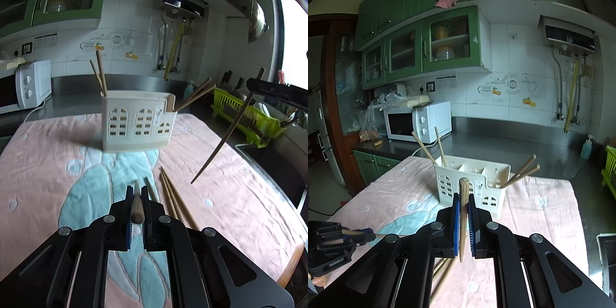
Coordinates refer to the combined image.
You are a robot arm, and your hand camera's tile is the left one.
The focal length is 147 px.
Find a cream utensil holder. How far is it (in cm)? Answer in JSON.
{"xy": [138, 121], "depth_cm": 34.0}
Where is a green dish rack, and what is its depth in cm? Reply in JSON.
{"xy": [248, 116], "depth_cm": 58.3}
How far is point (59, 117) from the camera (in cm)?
51.2
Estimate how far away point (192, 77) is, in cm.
105.5
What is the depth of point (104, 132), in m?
0.341
